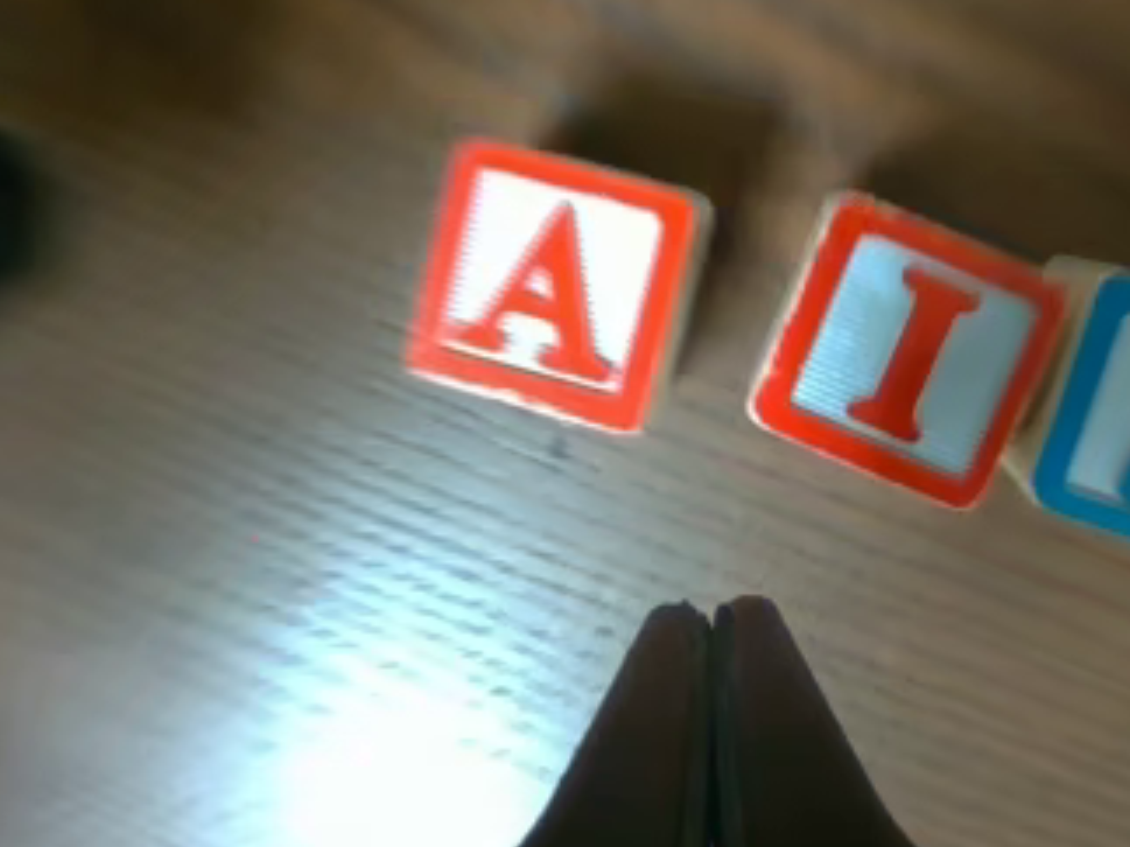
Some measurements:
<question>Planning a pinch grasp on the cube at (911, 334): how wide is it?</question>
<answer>It's about 1.2 inches across.</answer>
